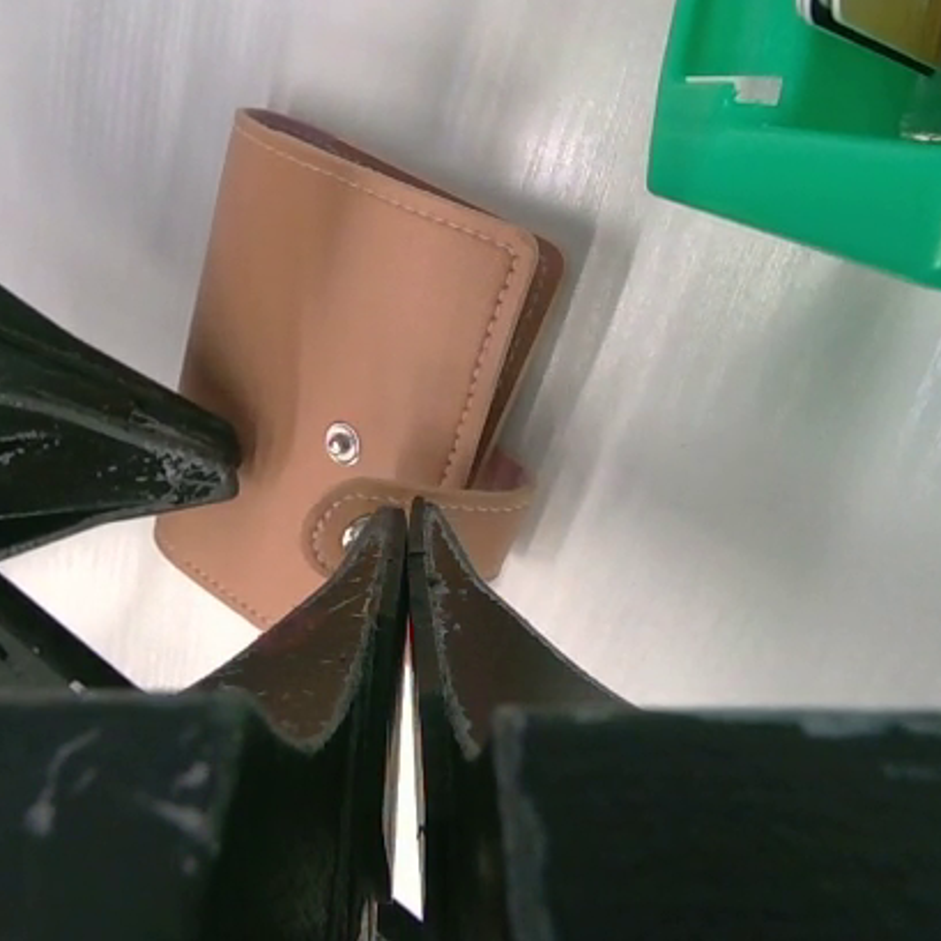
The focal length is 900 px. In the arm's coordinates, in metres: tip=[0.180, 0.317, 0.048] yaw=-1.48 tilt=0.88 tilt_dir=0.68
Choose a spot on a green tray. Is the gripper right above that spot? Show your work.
Green tray: at (792, 134)
Going straight down, the gripper lands at: (491, 487)
Gap right in the image: about 0.061 m
Gap up in the image: about 0.056 m
Image right, in the arm's axes = (cos(yaw), sin(yaw)) = (cos(-1.48), sin(-1.48)) = (0.091, -0.996)
Image up, in the arm's axes = (-sin(yaw), cos(yaw)) = (0.996, 0.091)
Move = gap right * image right + gap up * image up = 0.061 * (0.091, -0.996) + 0.056 * (0.996, 0.091) = (0.061, -0.056) m
New position = tip + move = (0.180, 0.317) + (0.061, -0.056) = (0.241, 0.261) m
Length of the move = sqrt(0.061^2 + (-0.056)^2) = 0.083 m
Lined up (within 0.02 m)? 0.083 >= 0.02, so no
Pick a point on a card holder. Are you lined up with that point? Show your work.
Card holder: at (369, 314)
Going straight down, the gripper lands at: (491, 487)
Gap right in the image: about -0.022 m
Gap up in the image: about 0.032 m
Image right, in the arm's axes = (cos(yaw), sin(yaw)) = (cos(-1.48), sin(-1.48)) = (0.091, -0.996)
Image up, in the arm's axes = (-sin(yaw), cos(yaw)) = (0.996, 0.091)
Move = gap right * image right + gap up * image up = -0.022 * (0.091, -0.996) + 0.032 * (0.996, 0.091) = (0.030, 0.025) m
New position = tip + move = (0.180, 0.317) + (0.030, 0.025) = (0.210, 0.342) m
Length of the move = sqrt(0.030^2 + 0.025^2) = 0.039 m
Lined up (within 0.02 m)? 0.039 >= 0.02, so no
